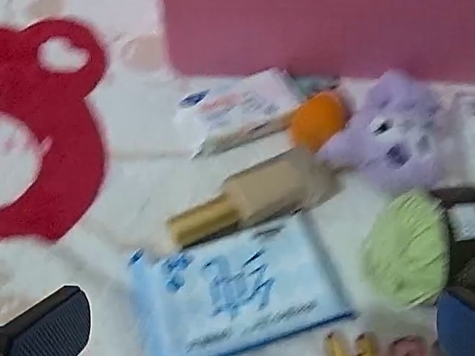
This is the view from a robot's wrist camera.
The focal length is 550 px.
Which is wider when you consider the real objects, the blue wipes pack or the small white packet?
the blue wipes pack

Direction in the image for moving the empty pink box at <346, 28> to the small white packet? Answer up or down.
down

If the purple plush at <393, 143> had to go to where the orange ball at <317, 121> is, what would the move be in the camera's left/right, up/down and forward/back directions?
left 5.6cm / up 1.5cm / forward 0.2cm

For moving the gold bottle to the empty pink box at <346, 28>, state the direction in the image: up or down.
up

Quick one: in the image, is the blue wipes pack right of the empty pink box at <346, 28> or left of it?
left

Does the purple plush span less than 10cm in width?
yes

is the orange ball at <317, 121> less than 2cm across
no

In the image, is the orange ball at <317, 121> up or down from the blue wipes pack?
up

